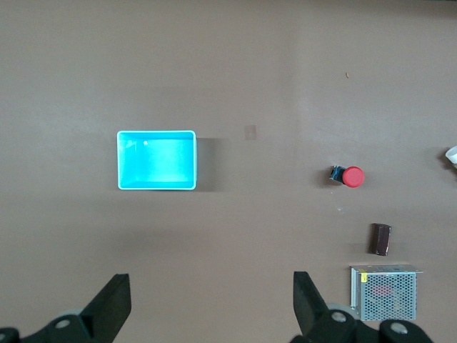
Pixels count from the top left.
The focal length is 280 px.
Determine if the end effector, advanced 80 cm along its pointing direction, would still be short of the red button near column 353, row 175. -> no
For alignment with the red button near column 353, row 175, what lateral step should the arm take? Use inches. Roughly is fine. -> 9 in right
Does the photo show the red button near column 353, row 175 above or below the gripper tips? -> above
